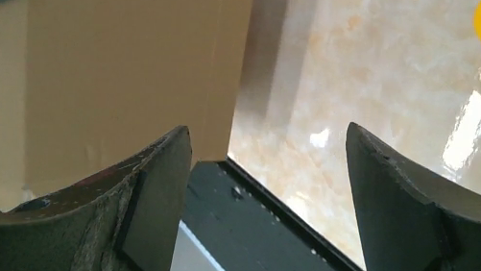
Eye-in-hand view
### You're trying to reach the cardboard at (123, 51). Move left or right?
Left, judging by the image.

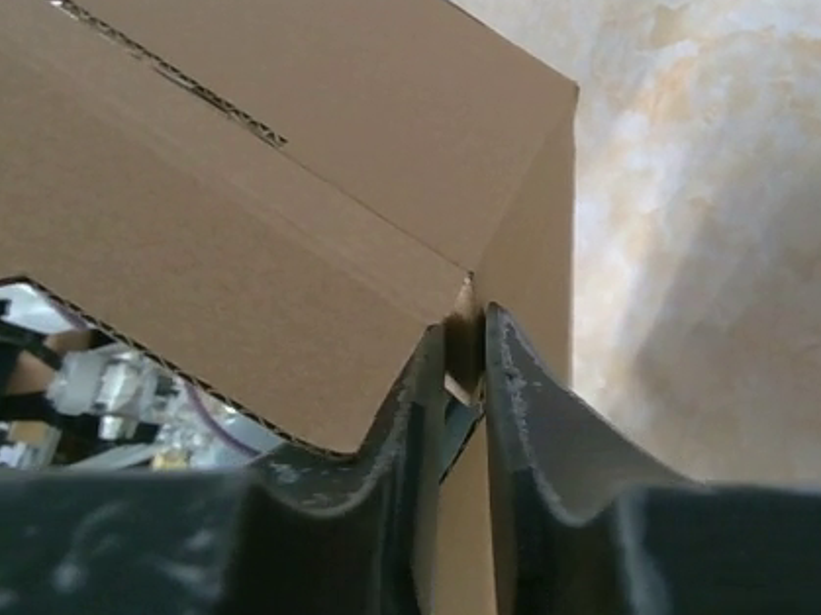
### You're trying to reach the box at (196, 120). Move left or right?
Left, judging by the image.

